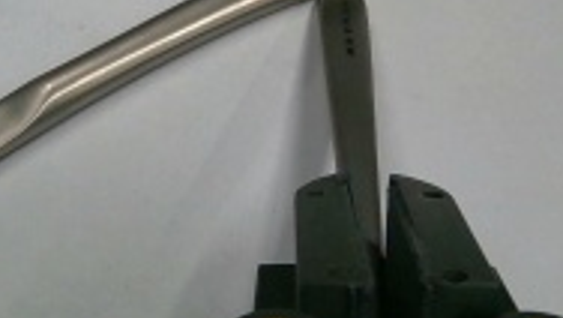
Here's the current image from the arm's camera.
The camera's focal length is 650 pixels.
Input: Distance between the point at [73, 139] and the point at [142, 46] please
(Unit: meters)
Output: Around 0.029 m, point to point.
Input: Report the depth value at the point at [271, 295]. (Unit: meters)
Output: I'd say 0.088 m.
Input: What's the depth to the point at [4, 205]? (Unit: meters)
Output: Looks like 0.142 m.
